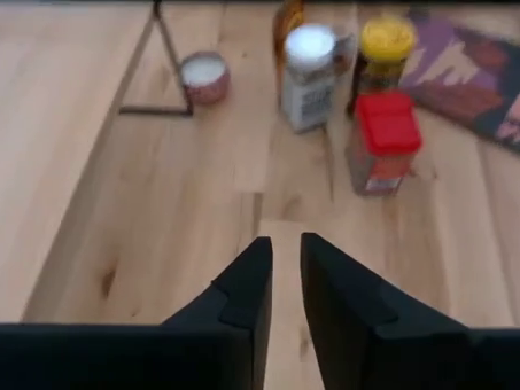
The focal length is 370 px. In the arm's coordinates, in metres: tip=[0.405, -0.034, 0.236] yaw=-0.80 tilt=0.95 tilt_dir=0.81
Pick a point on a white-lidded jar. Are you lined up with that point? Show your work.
White-lidded jar: pixel (308, 82)
Spot straight below the gripper: (286, 372)
Error right in the image ≈ 0.031 m
Error up in the image ≈ 0.232 m
Image right, in the arm's axes = (cos(yaw), sin(yaw)) = (cos(-0.80), sin(-0.80)) = (0.697, -0.717)
Image up, in the arm's axes = (-sin(yaw), cos(yaw)) = (0.717, 0.697)
Move = error right × image right + error up × image up = 0.031 × (0.697, -0.717) + 0.232 × (0.717, 0.697) = (0.188, 0.139) m
New position = tip + move = (0.405, -0.034) + (0.188, 0.139) = (0.593, 0.105) m
Length of the move = √(0.188² + 0.139²) = 0.234 m
Lined up (within 0.02 m)? 0.234 ≥ 0.02, so no
